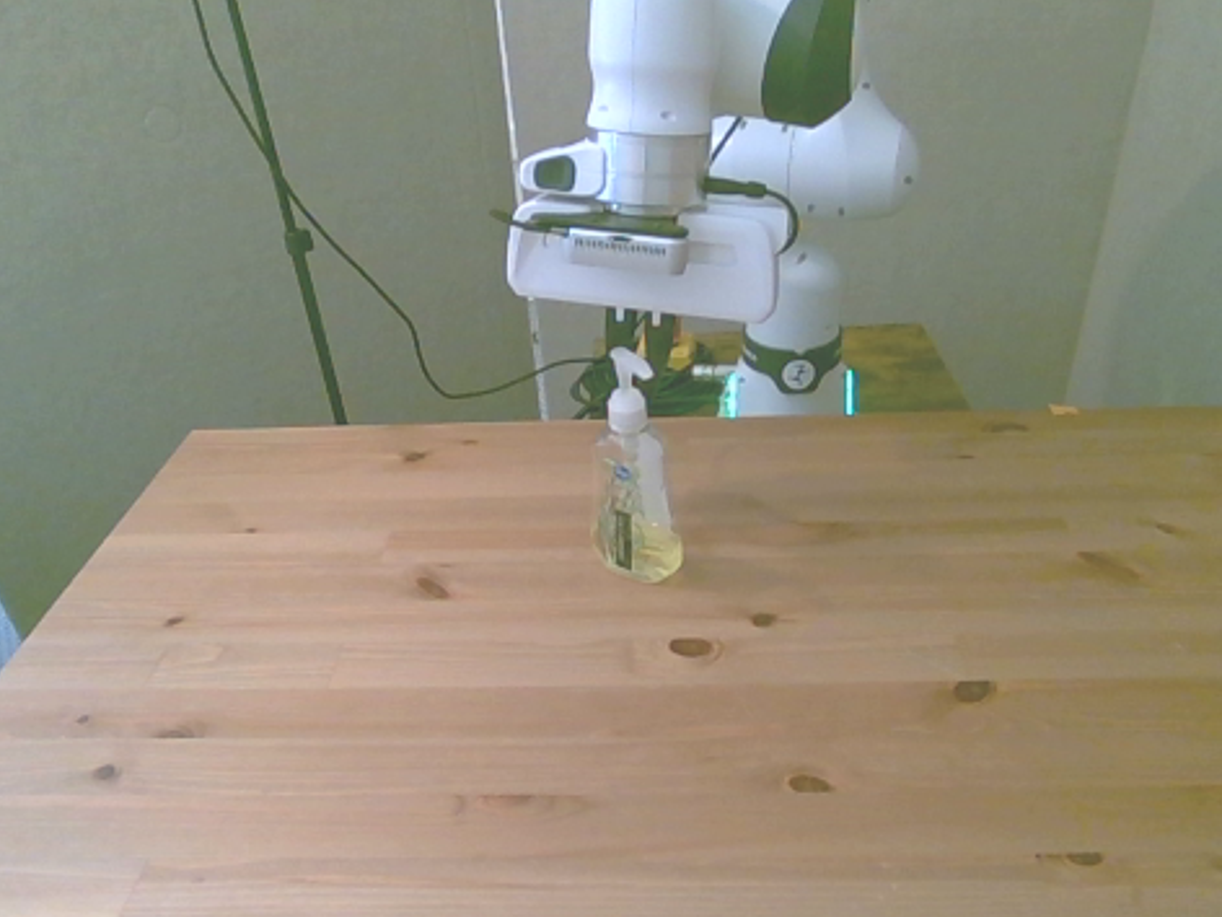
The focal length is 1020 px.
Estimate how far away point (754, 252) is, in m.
0.704
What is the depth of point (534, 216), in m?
0.727
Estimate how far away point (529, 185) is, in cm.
70.7
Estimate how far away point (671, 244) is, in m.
0.718
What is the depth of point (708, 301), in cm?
72.7
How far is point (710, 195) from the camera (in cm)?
70.9
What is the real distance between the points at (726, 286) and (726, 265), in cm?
1.5
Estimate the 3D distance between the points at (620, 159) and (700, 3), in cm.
10.5
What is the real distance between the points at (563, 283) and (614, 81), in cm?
14.9
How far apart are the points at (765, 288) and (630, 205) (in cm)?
11.0
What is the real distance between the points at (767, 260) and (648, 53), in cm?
15.6
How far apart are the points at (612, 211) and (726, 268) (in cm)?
8.8
